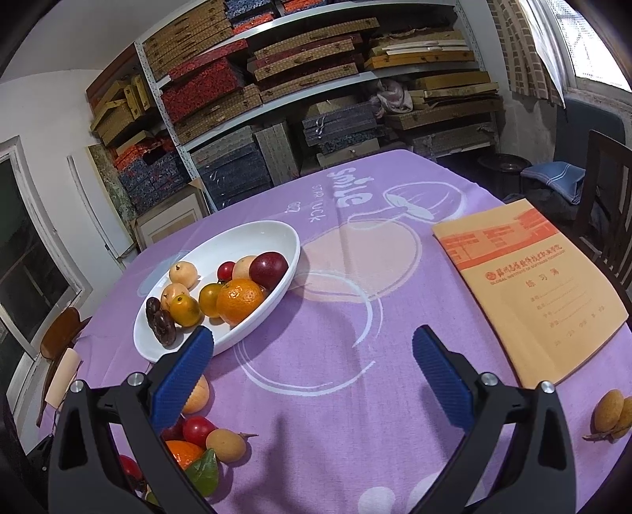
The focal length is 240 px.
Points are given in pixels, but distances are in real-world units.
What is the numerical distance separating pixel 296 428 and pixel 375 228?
9.98 inches

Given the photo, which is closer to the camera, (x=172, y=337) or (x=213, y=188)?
(x=172, y=337)

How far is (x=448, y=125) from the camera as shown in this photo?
3.393 feet

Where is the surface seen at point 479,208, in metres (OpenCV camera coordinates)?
(0.222, -0.069, 0.262)

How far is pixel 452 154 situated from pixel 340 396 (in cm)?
138.7

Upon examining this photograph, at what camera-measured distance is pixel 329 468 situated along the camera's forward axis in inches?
4.33

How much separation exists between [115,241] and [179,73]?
112.3cm

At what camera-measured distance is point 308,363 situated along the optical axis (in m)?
0.185

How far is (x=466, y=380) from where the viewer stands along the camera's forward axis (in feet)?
0.201

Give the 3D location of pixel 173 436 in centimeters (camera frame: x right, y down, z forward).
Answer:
(-10.9, 13.9, 12.9)

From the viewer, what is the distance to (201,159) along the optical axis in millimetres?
1242

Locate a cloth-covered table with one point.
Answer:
[336,395]

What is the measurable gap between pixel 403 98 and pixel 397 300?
139.2 cm

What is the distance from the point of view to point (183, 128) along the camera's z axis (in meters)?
1.088

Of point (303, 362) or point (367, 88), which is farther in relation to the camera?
point (367, 88)

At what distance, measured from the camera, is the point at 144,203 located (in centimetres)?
139.6

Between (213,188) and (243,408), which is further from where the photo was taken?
(213,188)

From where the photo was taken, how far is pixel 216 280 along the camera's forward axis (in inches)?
13.12
